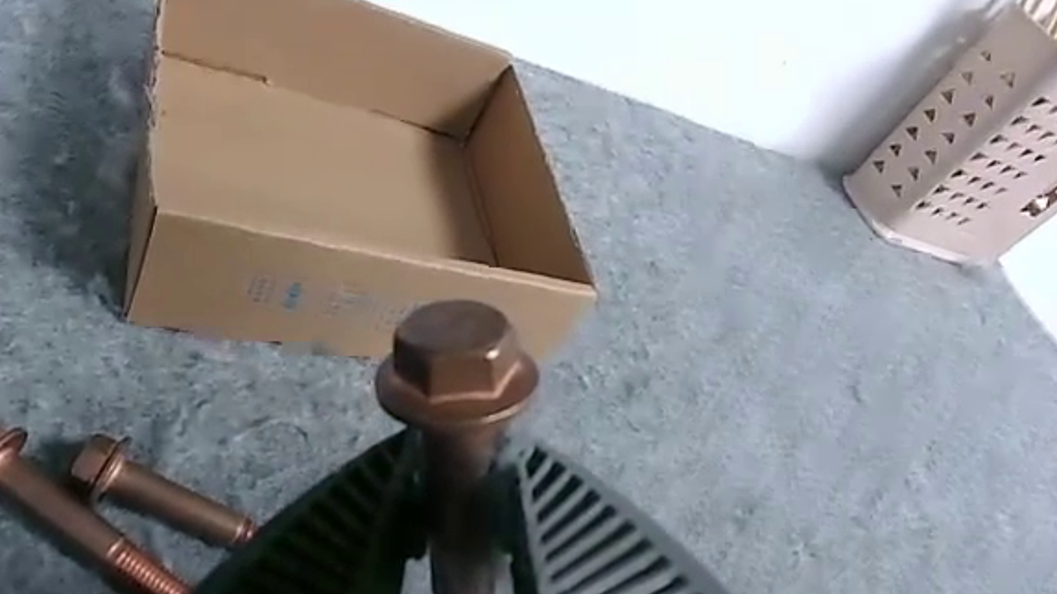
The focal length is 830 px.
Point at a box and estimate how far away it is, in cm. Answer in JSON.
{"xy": [342, 279], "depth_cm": 26.3}
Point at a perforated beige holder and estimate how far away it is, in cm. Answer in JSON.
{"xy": [987, 133], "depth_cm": 55.5}
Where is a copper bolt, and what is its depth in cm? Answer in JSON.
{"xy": [454, 369], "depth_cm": 9.8}
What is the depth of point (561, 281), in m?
0.300
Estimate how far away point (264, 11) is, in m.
0.344
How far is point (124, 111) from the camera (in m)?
0.319
